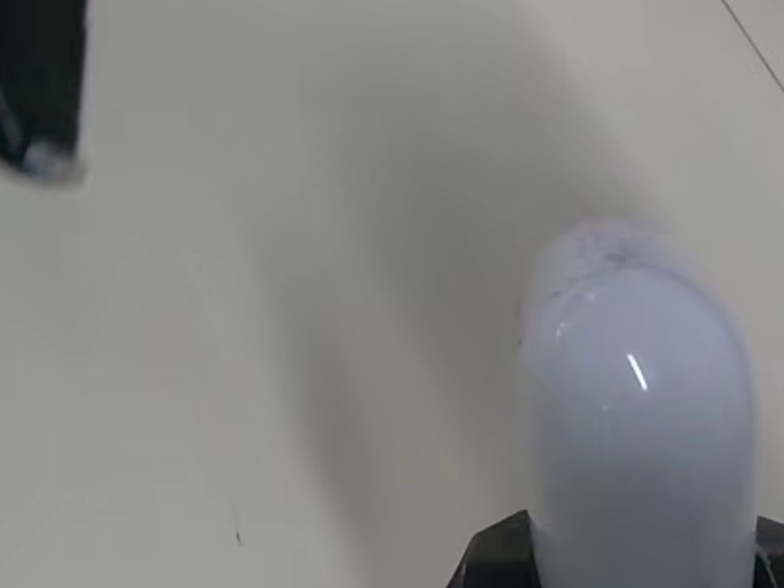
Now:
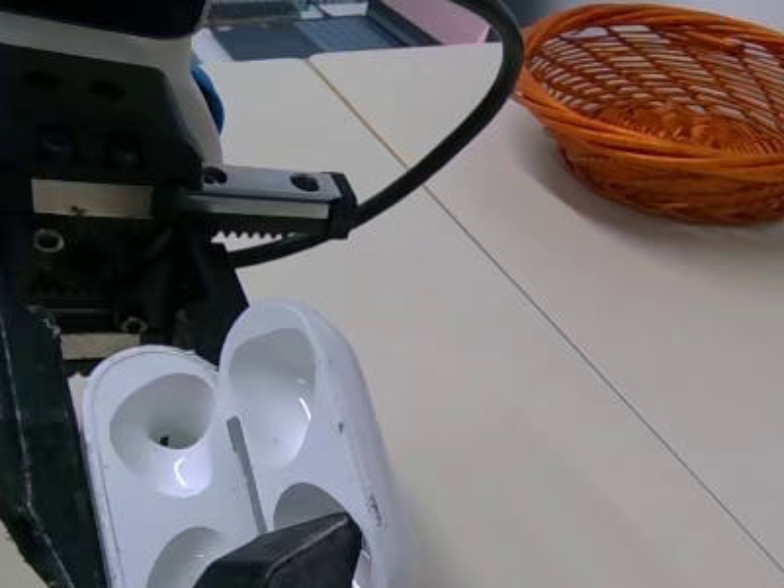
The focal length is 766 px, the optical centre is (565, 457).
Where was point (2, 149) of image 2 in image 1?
out of view
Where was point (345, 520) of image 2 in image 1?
on the gripper
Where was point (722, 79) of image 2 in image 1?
out of view
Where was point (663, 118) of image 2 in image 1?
out of view
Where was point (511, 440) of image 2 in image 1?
[623, 103]
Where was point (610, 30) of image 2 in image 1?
out of view
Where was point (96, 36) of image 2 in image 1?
out of view
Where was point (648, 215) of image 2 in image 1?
out of view
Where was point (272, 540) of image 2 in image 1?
on the gripper
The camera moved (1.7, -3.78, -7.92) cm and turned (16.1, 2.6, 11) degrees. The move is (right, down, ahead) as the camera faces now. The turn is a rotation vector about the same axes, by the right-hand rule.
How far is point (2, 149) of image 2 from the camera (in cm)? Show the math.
Match in image 1: out of view, so can't triangulate
Depth: about 12.6 cm
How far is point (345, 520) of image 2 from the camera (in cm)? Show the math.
Match in image 1: it moves with the camera, so can't triangulate
Depth: about 9.3 cm
